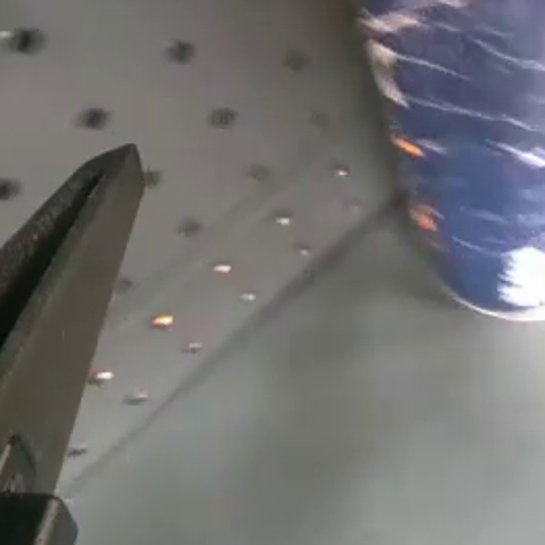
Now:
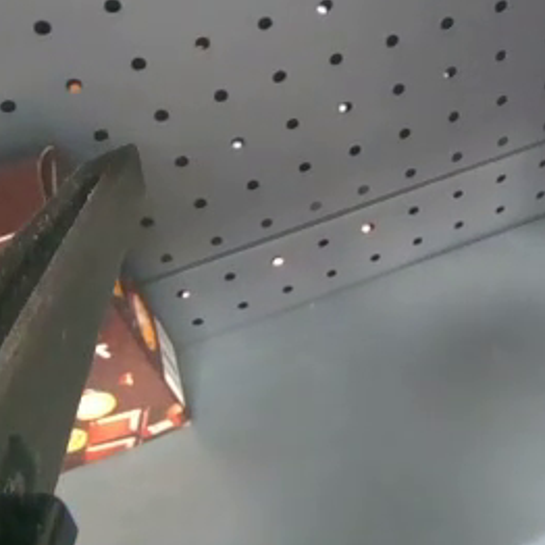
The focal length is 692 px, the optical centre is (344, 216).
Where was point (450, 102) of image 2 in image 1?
hidden
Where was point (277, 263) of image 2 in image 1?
out of view
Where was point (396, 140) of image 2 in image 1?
hidden
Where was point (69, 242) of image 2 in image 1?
on the gripper
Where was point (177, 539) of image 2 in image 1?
out of view
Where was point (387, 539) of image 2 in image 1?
out of view
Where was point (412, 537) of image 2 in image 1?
out of view
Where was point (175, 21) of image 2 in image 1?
out of view
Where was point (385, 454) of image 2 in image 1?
out of view
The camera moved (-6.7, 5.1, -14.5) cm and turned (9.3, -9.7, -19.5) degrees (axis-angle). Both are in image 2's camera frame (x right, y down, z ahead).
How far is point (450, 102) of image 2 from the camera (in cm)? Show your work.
Match in image 1: hidden, so can't triangulate
Depth ≈ 29.9 cm
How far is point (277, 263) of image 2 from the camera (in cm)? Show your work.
Match in image 1: out of view, so can't triangulate
Depth ≈ 32.8 cm
